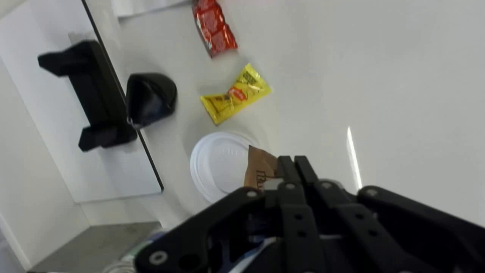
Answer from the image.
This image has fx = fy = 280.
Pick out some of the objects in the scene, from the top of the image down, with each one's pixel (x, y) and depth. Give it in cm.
- white board: [35, 28], 38.7 cm
- red snack packet: [218, 37], 28.4 cm
- black plastic object: [88, 71], 34.9 cm
- yellow snack packet: [249, 87], 29.0 cm
- black plastic object: [151, 97], 29.7 cm
- white plastic lid: [218, 161], 33.2 cm

